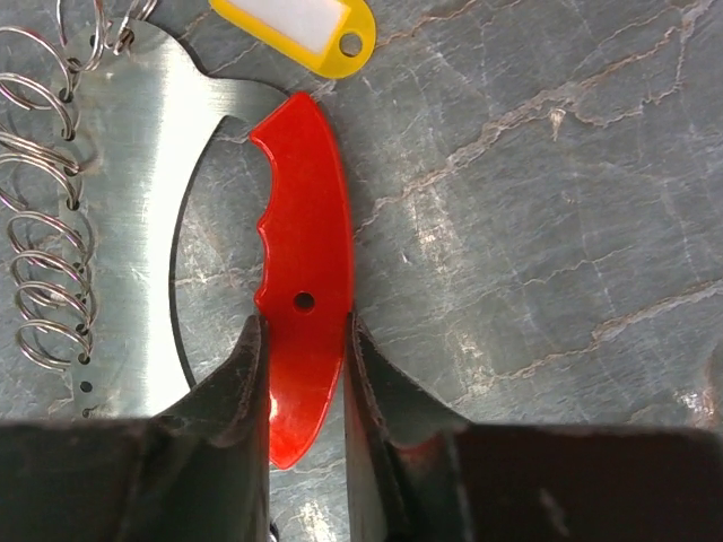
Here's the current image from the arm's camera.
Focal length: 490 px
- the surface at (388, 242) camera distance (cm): 14.7
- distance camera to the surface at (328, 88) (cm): 13.5
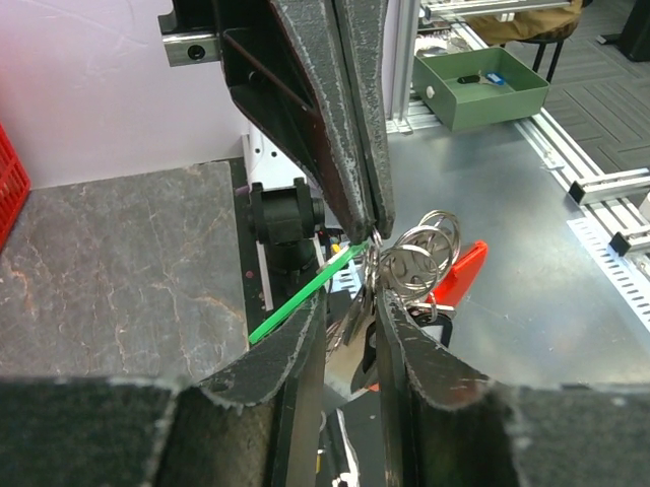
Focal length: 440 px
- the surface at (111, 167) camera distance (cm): 79.7
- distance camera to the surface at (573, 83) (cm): 235.1
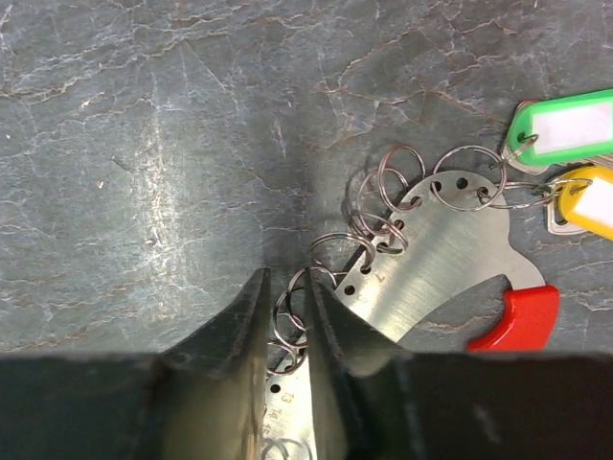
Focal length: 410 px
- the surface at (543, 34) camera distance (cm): 14.1
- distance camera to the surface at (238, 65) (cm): 13.7
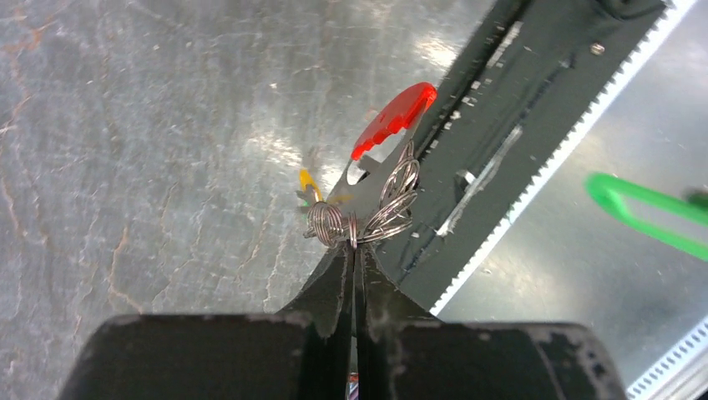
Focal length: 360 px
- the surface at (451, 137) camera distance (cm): 34.7
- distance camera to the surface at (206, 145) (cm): 32.4
